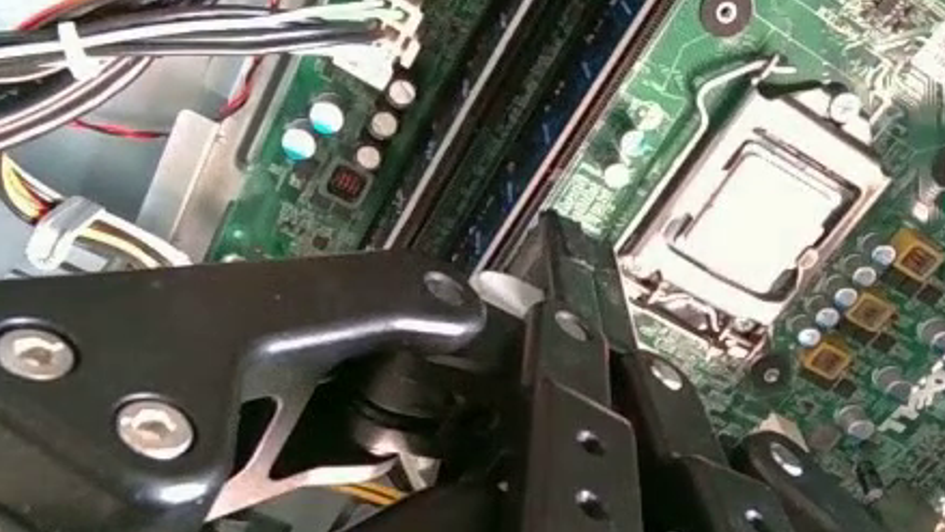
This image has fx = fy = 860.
For a two-finger grasp, how wide is the CPU socket at (741, 225)? In centimeters, please.
=> 6.6 centimetres
How much distance separates the camera from the CPU socket at (741, 225)? In centimeters, please.
=> 21.9 centimetres
